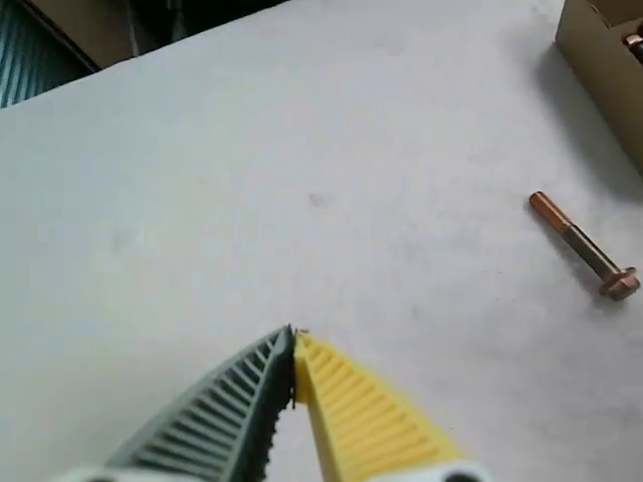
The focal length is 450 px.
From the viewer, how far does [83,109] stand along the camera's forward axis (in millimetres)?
376

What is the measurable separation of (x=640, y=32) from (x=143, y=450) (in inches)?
12.87

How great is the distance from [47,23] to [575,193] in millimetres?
951

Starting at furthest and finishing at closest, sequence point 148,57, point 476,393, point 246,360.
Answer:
point 148,57, point 476,393, point 246,360

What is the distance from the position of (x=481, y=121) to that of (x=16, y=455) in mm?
341

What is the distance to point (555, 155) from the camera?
26.0 cm

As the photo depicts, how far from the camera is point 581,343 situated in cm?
22.0

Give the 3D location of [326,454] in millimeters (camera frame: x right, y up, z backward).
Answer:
(1, -43, -92)

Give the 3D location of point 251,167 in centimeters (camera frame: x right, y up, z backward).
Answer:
(-4.9, 5.1, -30.9)

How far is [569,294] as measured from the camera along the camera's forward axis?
0.230 meters

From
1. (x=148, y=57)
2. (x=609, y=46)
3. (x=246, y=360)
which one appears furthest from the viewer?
(x=148, y=57)

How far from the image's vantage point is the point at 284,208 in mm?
290

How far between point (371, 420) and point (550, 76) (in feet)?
0.878

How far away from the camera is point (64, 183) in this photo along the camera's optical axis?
1.140 ft

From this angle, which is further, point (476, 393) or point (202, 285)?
point (202, 285)

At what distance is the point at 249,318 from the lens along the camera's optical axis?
0.267 meters

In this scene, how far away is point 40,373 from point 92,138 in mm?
181

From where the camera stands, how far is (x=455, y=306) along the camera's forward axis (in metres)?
0.240

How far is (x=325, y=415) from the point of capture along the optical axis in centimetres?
9.5

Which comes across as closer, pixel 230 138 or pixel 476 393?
pixel 476 393

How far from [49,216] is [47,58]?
64.9 cm

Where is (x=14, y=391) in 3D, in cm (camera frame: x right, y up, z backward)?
(-19.2, -9.3, -28.3)

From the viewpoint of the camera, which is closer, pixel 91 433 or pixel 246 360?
pixel 246 360
